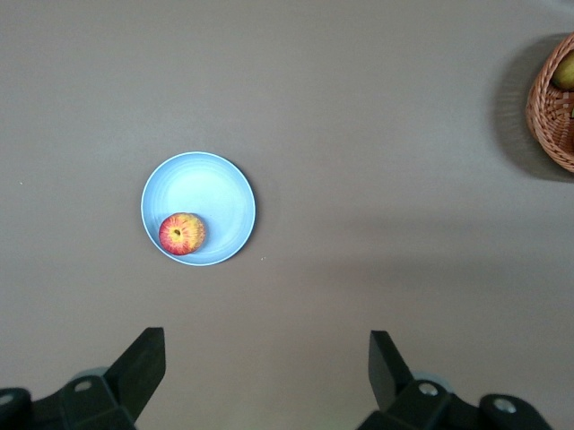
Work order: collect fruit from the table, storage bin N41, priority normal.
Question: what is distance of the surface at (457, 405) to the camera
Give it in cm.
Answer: The camera is 10.4 cm from the surface at (457, 405).

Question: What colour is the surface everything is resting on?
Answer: Plain grey

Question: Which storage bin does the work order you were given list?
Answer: Bin N41

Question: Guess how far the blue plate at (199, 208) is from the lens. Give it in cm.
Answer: It's roughly 62.2 cm from the lens.

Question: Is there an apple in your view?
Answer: Yes, there is a red and yellow apple.

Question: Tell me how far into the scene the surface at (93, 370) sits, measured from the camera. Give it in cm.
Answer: Somewhere near 66.3 cm.

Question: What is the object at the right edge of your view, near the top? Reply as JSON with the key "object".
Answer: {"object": "wicker basket"}

